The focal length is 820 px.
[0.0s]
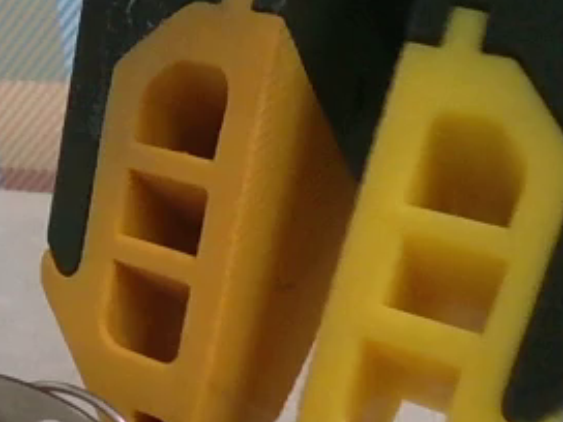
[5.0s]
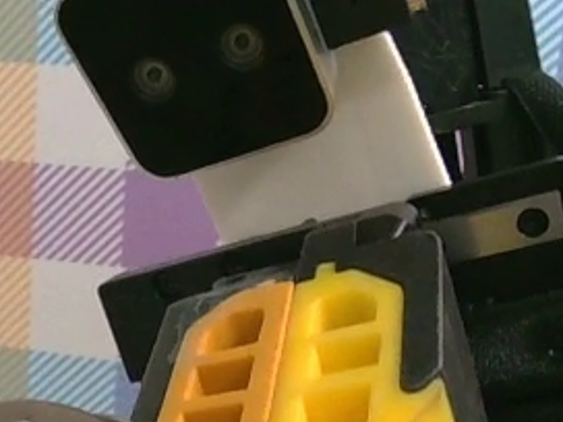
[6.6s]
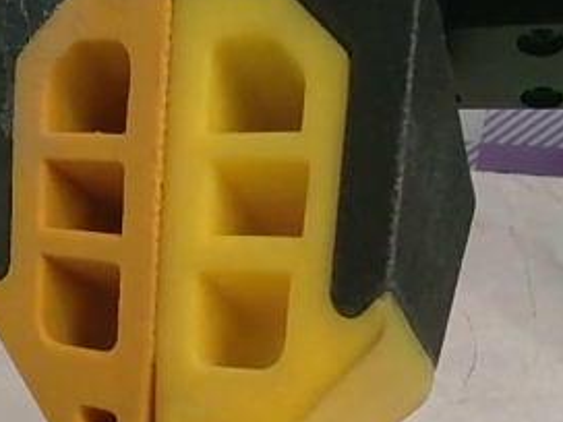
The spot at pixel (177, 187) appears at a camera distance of 8.6 cm.
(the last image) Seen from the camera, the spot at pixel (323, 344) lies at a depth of 8.0 cm.
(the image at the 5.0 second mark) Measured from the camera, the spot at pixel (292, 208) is 17.8 cm away.
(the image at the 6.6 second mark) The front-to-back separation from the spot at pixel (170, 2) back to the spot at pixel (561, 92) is 4.3 cm.
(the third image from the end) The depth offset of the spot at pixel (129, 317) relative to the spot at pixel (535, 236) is 2.2 cm.
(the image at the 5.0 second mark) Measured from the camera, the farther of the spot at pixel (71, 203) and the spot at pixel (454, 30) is the spot at pixel (71, 203).
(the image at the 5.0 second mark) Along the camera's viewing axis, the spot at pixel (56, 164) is 74.1 cm out.
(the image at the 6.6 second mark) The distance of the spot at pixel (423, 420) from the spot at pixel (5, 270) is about 34.6 cm.
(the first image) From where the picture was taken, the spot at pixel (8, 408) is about 9.4 cm away.
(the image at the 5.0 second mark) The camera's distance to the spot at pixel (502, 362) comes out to 16.0 cm.
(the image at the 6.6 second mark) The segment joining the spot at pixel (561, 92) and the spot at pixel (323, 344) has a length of 7.1 cm.
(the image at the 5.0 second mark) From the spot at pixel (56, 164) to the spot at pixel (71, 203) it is 3.8 cm.
